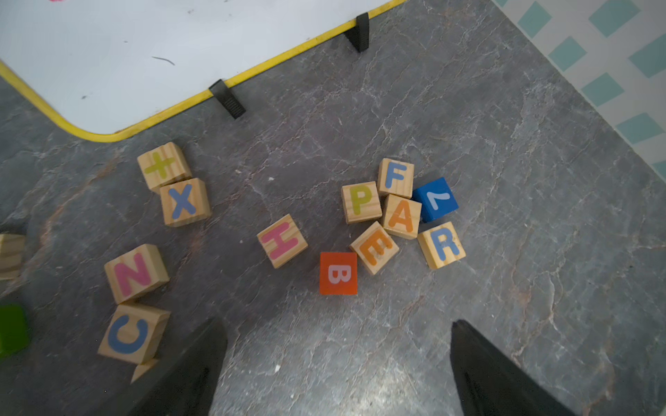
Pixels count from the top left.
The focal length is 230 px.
| the blue number cube at (435, 198) along-axis offset from the jaw tips (millimeters) | 123 |
| alignment offset from the gripper's centerline to the whiteboard at (109, 53) (millimeters) | 147 to the left; 100 up |
| gripper lateral delta to the block at (402, 217) (millimeters) | 57 to the right |
